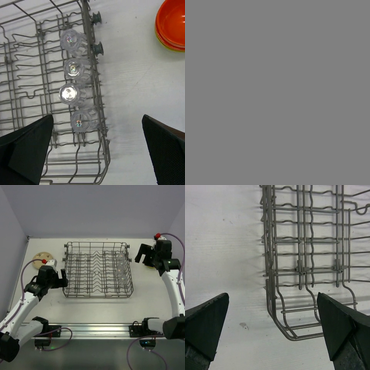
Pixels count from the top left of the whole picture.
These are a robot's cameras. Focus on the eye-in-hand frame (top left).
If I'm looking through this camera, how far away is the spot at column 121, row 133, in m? Around 0.376 m.
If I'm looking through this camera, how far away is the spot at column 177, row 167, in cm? Around 7.8 cm.
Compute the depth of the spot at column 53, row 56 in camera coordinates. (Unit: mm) Around 431 mm.
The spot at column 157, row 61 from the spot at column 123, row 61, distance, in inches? Around 3.2 in.
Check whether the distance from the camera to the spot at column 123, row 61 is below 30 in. Yes.
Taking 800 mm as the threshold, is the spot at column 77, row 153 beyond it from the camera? No.
